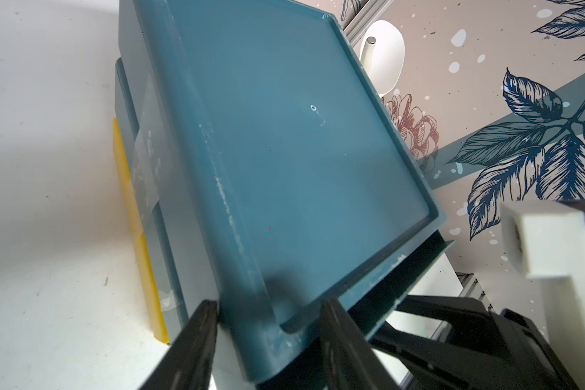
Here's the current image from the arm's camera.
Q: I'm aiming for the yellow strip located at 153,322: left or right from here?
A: Left
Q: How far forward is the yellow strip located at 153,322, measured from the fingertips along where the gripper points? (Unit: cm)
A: 8.8 centimetres
